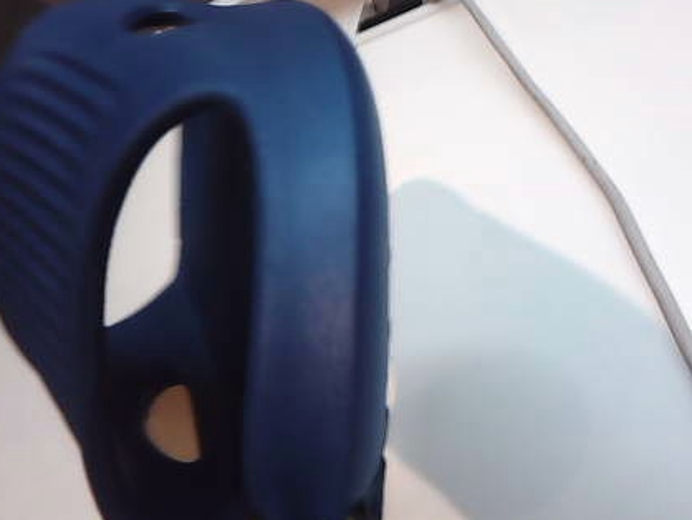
> Can you tell how far point 421,280 is from the camera? Tell me briefly.
Maybe 42.6 centimeters.
> what depth is point 302,63 at
Tell me briefly.
That's 9.4 centimeters.
> which one closer to camera, point 418,320 or point 295,242? Tell me briefly.
Point 295,242 sits closer.
> Which lies at the greater depth: point 454,138 or point 257,421? Tell me briefly.
Point 454,138, by depth.
> Find the real distance, not the image one, between point 295,242 and point 257,421. Tell me briefly.
It comes to 2.0 centimeters.
> Range to point 340,386? Tell me briefly.
That's 8.3 centimeters.
